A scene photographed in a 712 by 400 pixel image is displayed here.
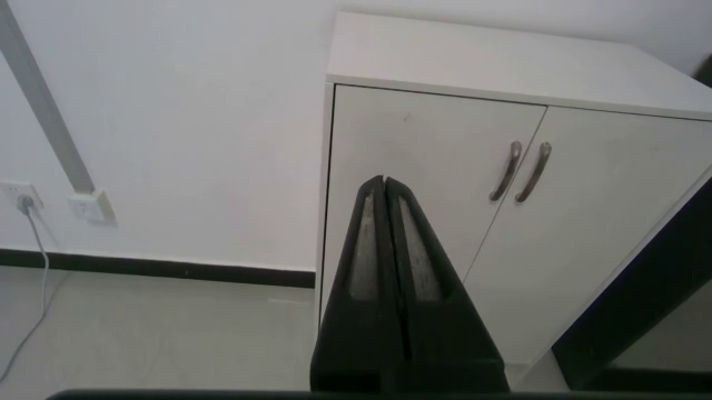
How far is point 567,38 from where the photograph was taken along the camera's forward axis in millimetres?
575

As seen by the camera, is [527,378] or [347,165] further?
[527,378]

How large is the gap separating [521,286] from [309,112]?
0.470 meters

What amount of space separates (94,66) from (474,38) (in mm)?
624

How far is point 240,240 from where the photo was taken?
897mm

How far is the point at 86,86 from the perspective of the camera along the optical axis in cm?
64.9

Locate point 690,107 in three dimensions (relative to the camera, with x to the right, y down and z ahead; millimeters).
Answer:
(367, -106, 402)

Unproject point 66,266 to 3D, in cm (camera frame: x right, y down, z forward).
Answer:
(-76.0, 16.5, 96.0)

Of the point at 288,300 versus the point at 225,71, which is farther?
the point at 288,300

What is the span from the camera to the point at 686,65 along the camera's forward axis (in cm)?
62.8

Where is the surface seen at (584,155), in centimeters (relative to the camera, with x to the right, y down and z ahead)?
(26.9, -5.7, 42.8)

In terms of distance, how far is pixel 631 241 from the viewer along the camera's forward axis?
0.530 m

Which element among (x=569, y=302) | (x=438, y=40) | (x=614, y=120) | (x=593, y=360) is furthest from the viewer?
(x=593, y=360)

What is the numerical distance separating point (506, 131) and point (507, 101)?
36mm

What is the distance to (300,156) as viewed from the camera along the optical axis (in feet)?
2.409

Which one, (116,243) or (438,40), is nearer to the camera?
(438,40)

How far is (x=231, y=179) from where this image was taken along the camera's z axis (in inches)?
30.50

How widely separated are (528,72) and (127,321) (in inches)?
39.00

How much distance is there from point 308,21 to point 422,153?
317 mm

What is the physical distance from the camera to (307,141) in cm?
71.3

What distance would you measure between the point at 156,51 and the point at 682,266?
0.953m

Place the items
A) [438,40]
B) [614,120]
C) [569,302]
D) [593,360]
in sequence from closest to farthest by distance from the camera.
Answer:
1. [614,120]
2. [438,40]
3. [569,302]
4. [593,360]

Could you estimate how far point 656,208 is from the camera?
487 millimetres
